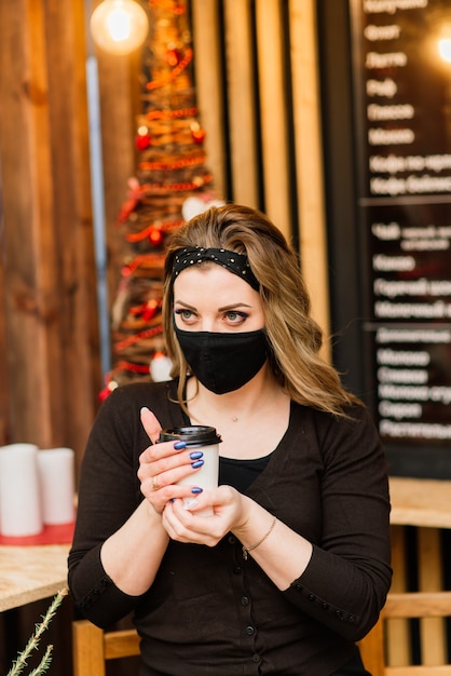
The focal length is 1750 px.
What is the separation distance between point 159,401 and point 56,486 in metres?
0.74

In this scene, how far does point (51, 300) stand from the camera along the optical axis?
5.77m

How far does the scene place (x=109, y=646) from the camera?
3.61 m

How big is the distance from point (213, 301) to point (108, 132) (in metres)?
2.67

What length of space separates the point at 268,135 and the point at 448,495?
136 centimetres

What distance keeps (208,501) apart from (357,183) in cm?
267

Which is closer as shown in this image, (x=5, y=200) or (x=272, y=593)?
(x=272, y=593)

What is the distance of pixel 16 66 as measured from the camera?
222 inches

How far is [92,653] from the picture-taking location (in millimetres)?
3547

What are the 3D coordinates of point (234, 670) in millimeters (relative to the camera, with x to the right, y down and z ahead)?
(17, 620, 3262)

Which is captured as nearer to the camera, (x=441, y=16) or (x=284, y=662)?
(x=284, y=662)

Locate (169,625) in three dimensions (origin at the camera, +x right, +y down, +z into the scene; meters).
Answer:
(-0.11, 0.55, 3.34)

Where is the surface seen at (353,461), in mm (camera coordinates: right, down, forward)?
(252, 244, 3445)

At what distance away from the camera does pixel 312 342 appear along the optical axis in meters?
3.53

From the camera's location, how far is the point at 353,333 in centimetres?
541

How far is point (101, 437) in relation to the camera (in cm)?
347

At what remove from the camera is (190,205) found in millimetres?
4669

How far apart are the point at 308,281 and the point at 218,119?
0.65 meters

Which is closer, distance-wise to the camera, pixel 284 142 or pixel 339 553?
pixel 339 553

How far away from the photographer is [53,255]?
576 centimetres

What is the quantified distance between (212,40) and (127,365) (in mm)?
1273
